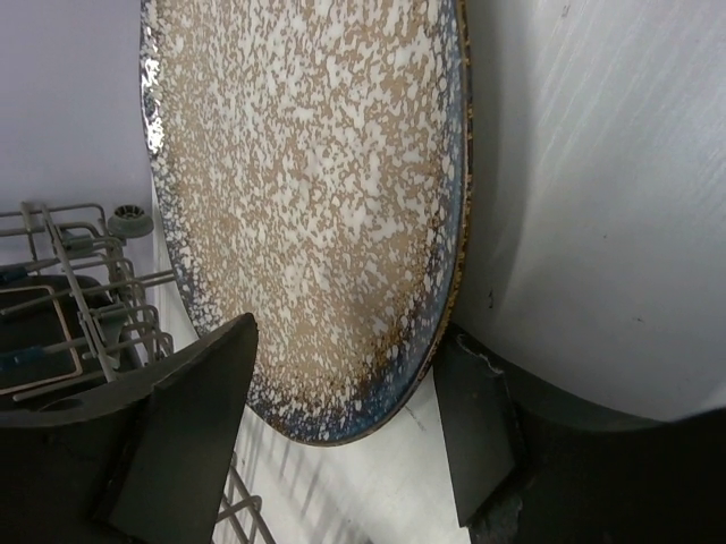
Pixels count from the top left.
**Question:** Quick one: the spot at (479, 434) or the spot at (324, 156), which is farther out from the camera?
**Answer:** spot at (324, 156)

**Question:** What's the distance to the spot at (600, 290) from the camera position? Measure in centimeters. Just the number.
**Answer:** 10.4

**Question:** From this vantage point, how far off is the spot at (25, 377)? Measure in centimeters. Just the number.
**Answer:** 28.0

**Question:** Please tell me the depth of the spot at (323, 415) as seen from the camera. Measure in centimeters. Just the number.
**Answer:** 19.6

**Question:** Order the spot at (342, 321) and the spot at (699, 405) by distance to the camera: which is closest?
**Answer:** spot at (699, 405)

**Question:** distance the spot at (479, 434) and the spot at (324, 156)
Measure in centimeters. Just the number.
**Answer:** 11.7

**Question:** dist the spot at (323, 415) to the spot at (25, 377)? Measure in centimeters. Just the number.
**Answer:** 21.6

